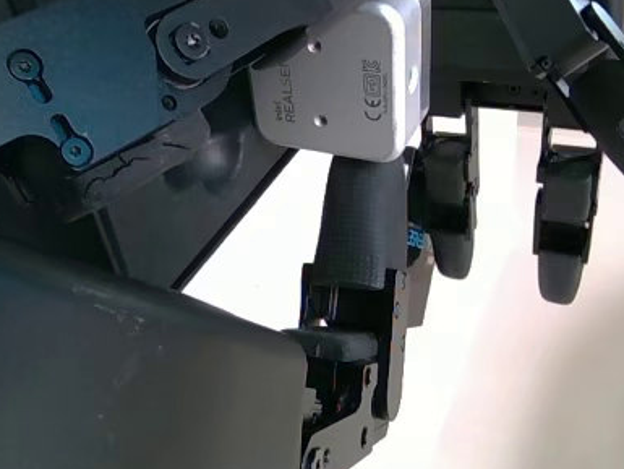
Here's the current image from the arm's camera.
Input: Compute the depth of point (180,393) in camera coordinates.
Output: 7.9 centimeters.
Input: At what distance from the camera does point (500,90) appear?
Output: 28.7 centimeters.
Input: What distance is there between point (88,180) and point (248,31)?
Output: 3.4 centimeters.
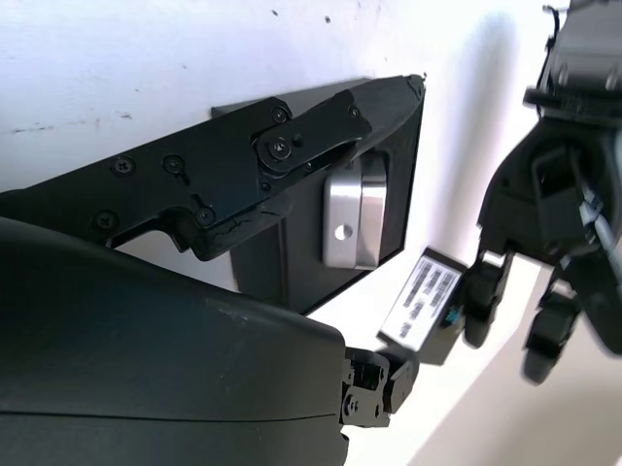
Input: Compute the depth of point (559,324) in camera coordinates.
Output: 27.6 centimeters.
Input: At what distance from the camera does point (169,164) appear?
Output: 7.7 centimeters.
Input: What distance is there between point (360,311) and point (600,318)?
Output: 15.2 centimeters.
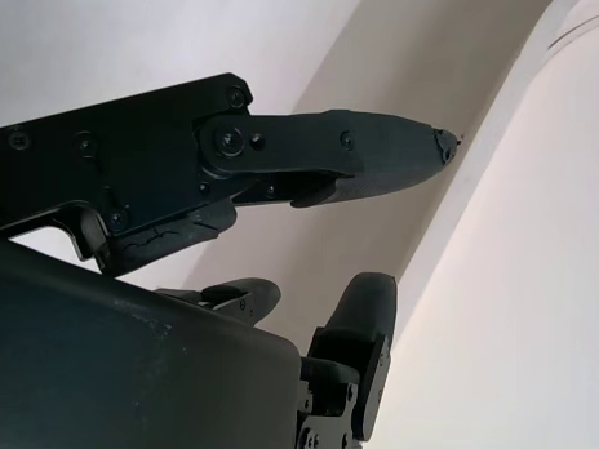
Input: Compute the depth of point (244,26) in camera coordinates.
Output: 44.4 centimeters.
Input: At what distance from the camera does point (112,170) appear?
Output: 7.8 centimeters.
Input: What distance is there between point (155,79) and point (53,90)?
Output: 9.8 centimeters.
